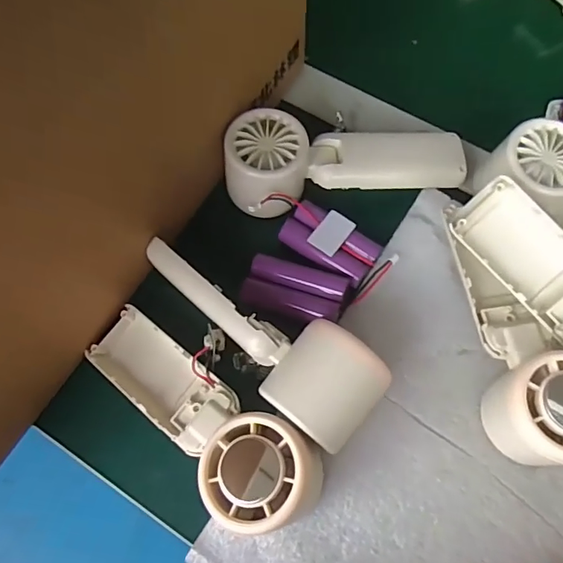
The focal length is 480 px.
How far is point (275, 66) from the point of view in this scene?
341 mm

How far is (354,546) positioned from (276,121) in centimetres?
26.1

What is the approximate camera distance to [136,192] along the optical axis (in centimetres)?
26.5

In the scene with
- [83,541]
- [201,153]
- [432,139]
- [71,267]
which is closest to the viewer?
[71,267]

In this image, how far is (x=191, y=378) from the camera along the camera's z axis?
29.6cm

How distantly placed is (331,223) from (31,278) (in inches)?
7.37

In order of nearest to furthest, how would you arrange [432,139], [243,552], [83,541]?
[243,552], [432,139], [83,541]

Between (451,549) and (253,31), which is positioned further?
(253,31)

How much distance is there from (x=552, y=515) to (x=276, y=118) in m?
0.289

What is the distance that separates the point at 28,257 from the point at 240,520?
15.5cm

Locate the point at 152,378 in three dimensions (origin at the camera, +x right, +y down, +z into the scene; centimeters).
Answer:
(-8.1, 6.1, 30.3)

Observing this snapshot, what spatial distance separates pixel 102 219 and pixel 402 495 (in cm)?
22.6

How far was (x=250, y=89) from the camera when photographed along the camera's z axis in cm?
32.7

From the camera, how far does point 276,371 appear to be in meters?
0.266

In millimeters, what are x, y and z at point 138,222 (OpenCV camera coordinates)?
(-83, -34, 279)

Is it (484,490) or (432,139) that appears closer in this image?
(484,490)

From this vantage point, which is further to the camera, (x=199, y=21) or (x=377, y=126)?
(x=377, y=126)

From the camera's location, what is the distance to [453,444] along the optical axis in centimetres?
28.4

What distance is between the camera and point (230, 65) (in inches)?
12.09

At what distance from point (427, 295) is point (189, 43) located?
0.214 metres

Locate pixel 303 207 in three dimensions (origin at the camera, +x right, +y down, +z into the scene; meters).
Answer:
(0.015, -0.052, 0.336)

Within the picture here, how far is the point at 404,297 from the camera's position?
12.51 inches

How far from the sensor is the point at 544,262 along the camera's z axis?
277 millimetres
